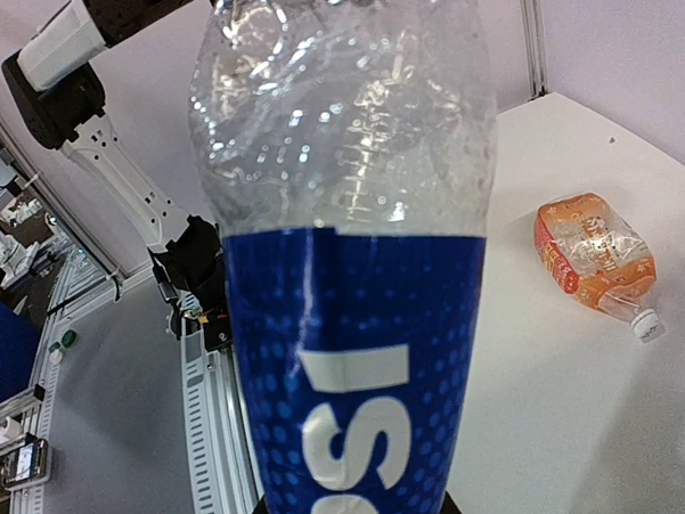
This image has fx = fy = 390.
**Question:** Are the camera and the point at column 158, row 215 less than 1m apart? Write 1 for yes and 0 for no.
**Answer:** 1

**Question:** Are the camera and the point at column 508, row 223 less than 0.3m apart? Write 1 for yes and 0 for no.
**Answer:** 0

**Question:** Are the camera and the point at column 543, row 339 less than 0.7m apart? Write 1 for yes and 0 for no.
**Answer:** 1

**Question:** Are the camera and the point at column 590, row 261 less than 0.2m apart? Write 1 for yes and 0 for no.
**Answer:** 0

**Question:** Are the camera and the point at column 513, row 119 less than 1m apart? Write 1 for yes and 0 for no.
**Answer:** 1

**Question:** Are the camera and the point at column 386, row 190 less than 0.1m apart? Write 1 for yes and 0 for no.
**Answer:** 1

